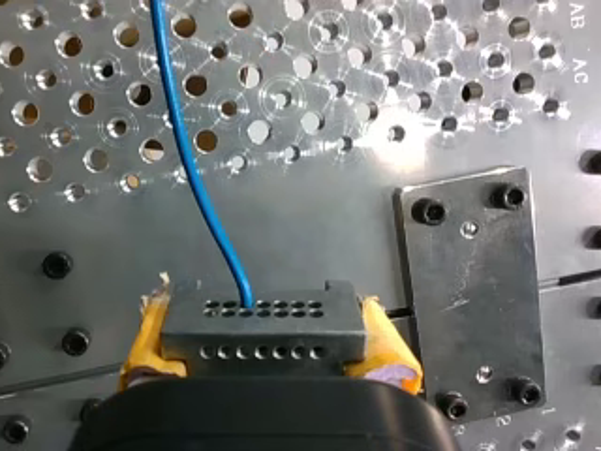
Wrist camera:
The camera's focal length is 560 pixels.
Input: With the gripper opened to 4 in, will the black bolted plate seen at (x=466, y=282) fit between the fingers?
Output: yes
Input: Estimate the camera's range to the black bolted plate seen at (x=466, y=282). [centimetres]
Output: 22.1 cm
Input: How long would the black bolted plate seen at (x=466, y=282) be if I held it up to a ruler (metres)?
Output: 0.099 m
